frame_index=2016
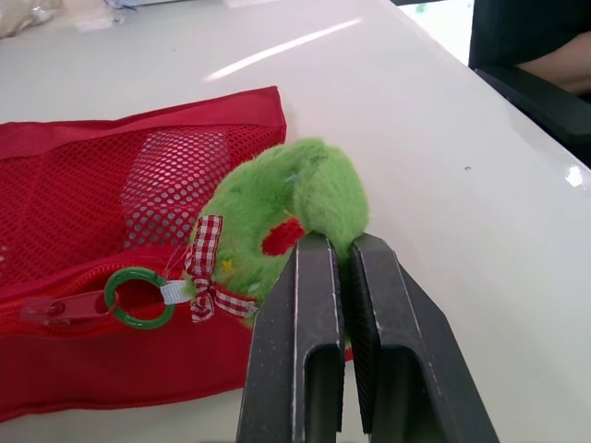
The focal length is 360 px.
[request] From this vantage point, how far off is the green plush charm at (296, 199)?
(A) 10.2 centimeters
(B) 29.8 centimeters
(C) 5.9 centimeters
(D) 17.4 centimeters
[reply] A
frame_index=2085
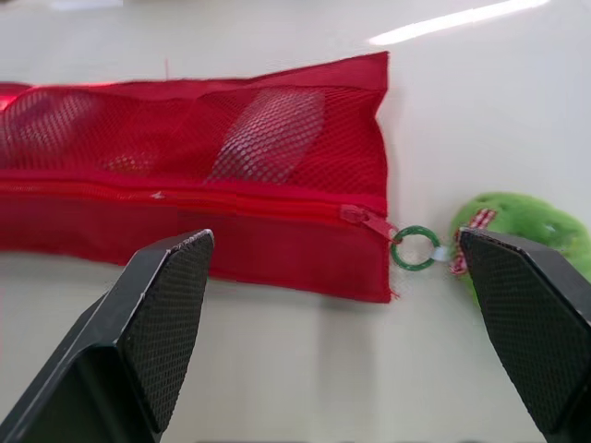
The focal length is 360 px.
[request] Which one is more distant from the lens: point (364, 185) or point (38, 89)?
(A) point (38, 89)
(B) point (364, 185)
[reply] A
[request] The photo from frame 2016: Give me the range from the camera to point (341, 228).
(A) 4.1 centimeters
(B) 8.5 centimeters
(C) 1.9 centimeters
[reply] B
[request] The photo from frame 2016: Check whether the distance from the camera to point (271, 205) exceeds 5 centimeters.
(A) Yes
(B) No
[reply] A
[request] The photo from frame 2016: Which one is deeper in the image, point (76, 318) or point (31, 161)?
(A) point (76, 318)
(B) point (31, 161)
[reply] B
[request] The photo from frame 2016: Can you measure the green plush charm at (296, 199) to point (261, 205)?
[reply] 1.7 centimeters
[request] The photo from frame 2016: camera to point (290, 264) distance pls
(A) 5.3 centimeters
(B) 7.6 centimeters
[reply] B
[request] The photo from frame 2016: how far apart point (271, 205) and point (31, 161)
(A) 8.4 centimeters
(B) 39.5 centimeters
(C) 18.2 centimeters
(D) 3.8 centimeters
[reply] C
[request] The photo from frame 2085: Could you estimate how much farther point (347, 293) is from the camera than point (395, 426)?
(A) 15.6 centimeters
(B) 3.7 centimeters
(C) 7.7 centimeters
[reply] B
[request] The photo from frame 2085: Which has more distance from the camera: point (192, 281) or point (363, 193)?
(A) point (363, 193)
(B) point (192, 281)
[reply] A
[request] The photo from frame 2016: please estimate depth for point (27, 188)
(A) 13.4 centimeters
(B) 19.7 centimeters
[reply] B
